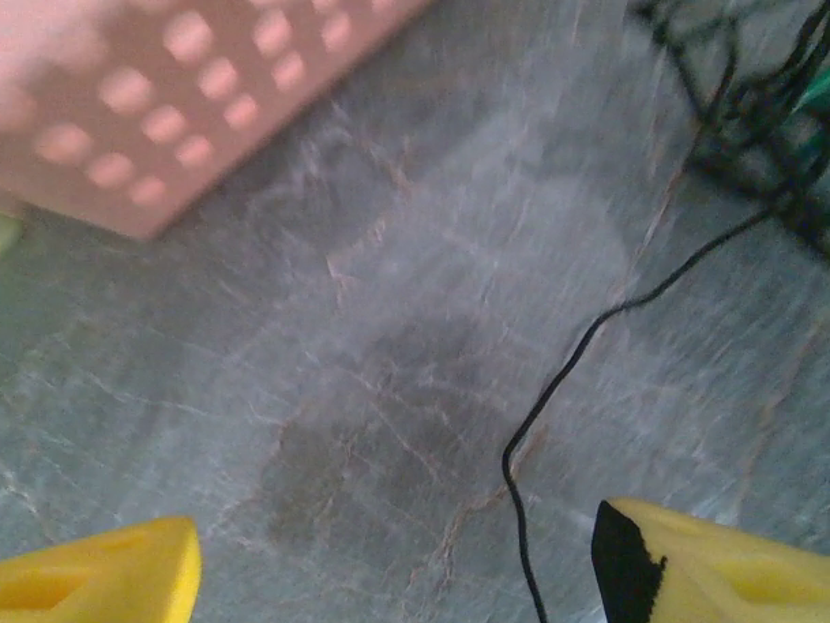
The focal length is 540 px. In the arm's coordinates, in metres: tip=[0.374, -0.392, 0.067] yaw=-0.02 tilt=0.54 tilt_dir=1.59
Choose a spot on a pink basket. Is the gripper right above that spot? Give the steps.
Pink basket: pixel (104, 109)
Where the gripper would land: (400, 476)
Gap right in the picture ≈ -0.048 m
Gap up in the picture ≈ 0.072 m
Picture right, in the arm's axes = (cos(yaw), sin(yaw)) = (cos(-0.02), sin(-0.02)) = (1.000, -0.020)
Picture up, in the arm's axes = (-sin(yaw), cos(yaw)) = (0.020, 1.000)
Move = gap right * picture right + gap up * picture up = -0.048 * (1.000, -0.020) + 0.072 * (0.020, 1.000) = (-0.047, 0.073) m
Goal = tip + move = (0.374, -0.392) + (-0.047, 0.073) = (0.327, -0.319) m
Distance to move = sqrt((-0.047)^2 + 0.073^2) = 0.087 m
Lined up (within 0.02 m)? 0.087 >= 0.02, so no
